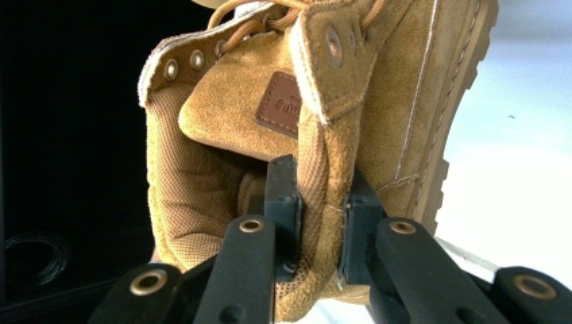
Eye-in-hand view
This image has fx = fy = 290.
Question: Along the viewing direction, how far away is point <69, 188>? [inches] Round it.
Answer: 30 in from the camera.

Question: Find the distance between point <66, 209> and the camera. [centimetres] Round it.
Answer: Its depth is about 76 cm.

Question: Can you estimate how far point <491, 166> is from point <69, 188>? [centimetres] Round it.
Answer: Somewhere around 89 cm.

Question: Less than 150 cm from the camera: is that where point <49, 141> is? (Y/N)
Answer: Y

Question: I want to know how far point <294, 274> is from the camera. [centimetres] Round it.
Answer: The camera is 9 cm from point <294, 274>.

